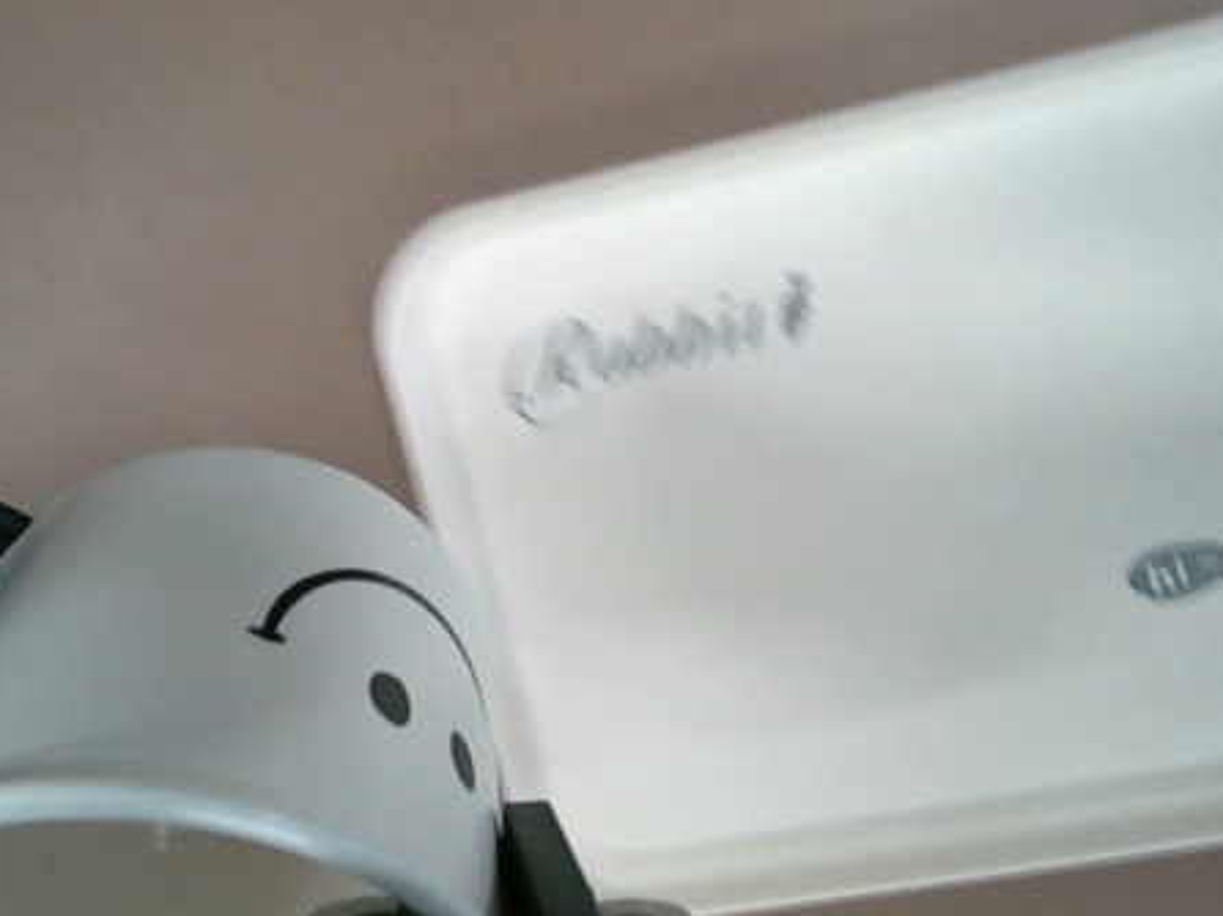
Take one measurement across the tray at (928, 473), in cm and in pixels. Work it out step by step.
Real size ≈ 22.5 cm
Edges: (892, 101), (1085, 859)
Size in pixels = sqrt((1085 - 892)^2 + (859 - 101)^2) = 782 px
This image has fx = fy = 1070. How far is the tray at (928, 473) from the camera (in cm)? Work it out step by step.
Depth = focal length * real size / size in pixels = 1070 * 22.5 / 782 = 30.8 cm
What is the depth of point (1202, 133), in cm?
26.5
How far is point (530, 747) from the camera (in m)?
0.324
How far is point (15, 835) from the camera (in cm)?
15.7
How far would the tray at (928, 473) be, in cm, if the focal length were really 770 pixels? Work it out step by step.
Depth = focal length * real size / size in pixels = 770 * 22.5 / 782 = 22.2 cm
